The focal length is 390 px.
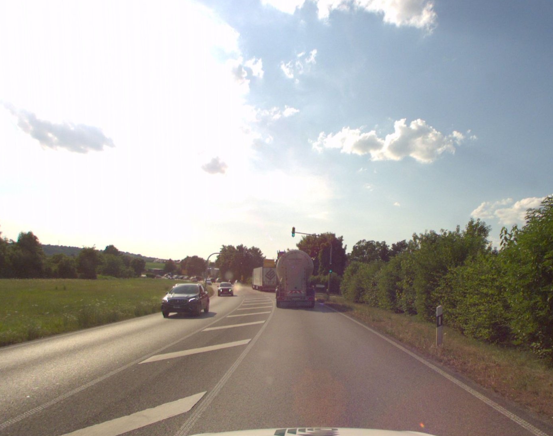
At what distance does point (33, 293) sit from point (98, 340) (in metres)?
20.5

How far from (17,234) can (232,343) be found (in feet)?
288

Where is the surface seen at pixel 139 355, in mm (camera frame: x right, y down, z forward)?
(-2950, 2951, 8276)

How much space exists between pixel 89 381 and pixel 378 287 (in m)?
18.8

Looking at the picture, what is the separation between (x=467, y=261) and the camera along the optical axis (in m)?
13.8

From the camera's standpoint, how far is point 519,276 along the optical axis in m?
7.57

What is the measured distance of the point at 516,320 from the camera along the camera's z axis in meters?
7.64

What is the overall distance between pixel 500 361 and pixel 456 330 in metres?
4.78

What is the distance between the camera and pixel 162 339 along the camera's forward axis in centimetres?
1052

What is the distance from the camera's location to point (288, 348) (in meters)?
8.92

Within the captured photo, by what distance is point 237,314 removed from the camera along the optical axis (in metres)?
19.4

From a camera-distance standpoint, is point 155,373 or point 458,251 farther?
point 458,251

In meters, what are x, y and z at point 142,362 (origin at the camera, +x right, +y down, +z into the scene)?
(-2.63, 2.83, 7.52)

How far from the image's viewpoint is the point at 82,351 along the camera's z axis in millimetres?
8868

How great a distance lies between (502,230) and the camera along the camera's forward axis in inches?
393

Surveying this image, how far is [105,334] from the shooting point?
11916mm

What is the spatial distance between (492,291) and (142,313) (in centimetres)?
1702

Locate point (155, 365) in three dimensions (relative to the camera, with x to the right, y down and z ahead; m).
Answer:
(-2.26, 2.75, 7.12)

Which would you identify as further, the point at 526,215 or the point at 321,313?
the point at 321,313

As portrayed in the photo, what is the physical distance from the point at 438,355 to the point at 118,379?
5.96 metres

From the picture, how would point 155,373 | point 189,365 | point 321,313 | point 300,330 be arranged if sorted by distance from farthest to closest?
point 321,313 > point 300,330 > point 189,365 > point 155,373

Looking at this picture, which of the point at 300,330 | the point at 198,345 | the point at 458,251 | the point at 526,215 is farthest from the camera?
the point at 458,251

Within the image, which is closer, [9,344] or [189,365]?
[189,365]
